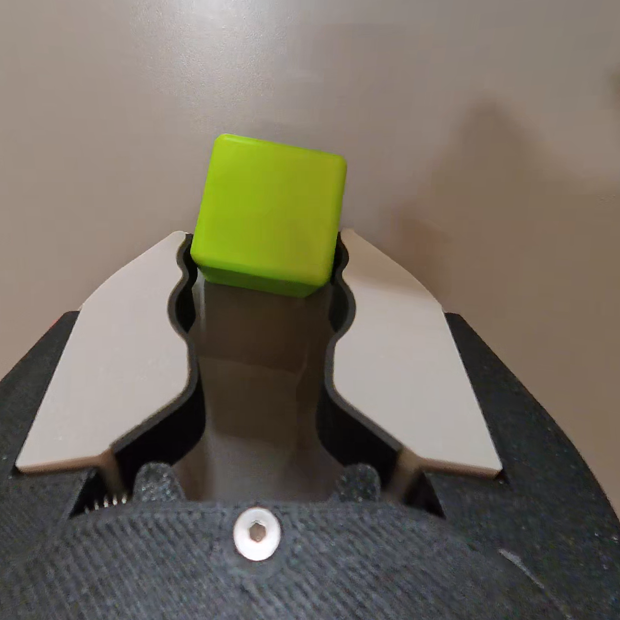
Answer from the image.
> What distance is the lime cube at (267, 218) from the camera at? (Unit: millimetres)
Looks like 112 millimetres.
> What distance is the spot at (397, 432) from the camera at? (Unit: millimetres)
Looks like 71 millimetres.
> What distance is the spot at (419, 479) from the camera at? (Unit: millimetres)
Looks like 68 millimetres.
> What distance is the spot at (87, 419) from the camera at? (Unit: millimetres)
Looks like 67 millimetres.
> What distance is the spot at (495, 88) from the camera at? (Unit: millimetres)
Looks like 183 millimetres.
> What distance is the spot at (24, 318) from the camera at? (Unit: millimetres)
Looks like 134 millimetres.
